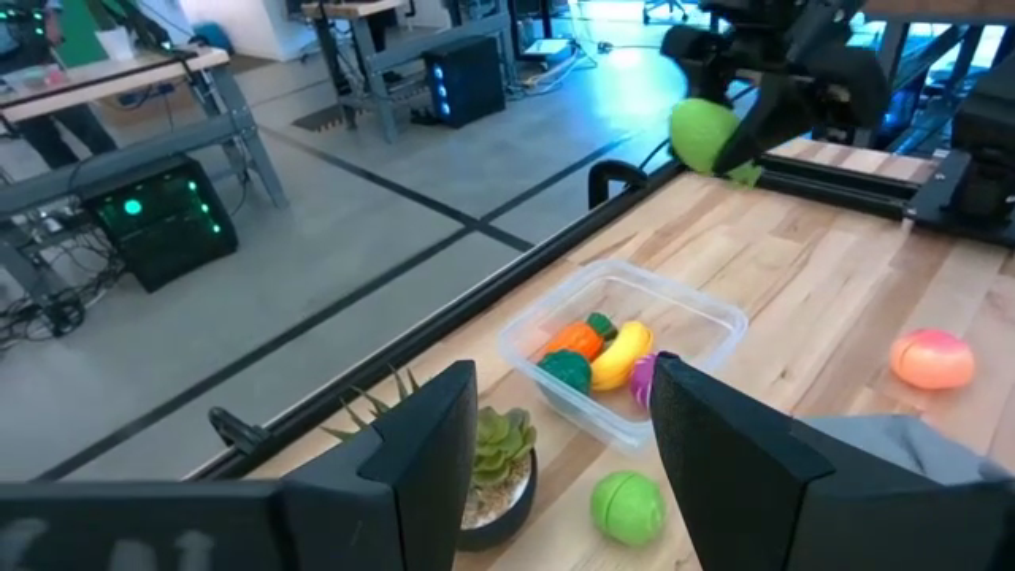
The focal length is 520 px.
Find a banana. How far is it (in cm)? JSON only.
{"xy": [628, 348], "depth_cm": 47.8}
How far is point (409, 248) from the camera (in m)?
2.372
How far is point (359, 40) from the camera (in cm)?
305.6
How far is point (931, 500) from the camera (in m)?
0.042
